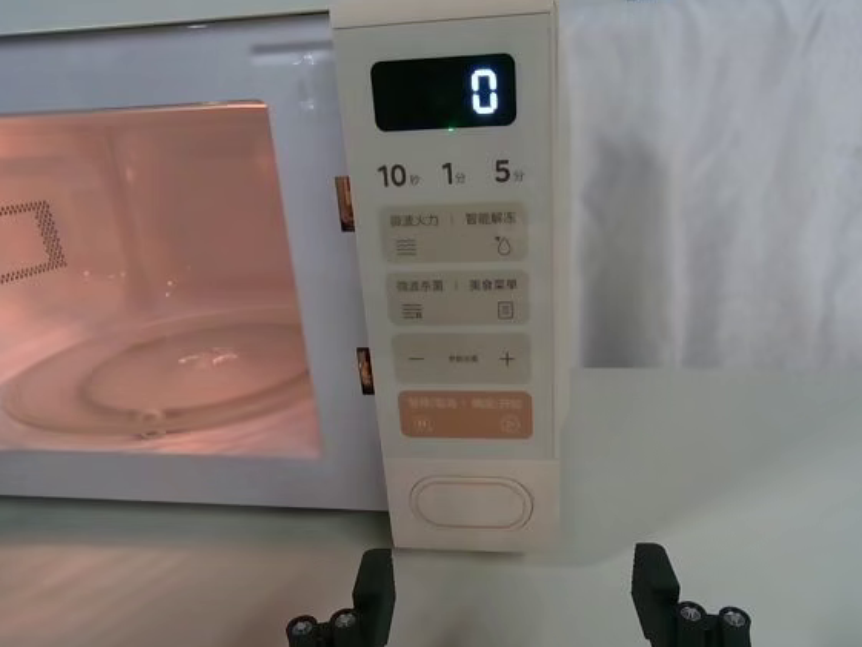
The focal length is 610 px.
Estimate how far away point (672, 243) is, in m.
0.578
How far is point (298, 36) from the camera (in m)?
0.217
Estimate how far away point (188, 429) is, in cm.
35.5
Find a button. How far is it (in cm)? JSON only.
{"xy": [474, 503], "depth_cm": 28.4}
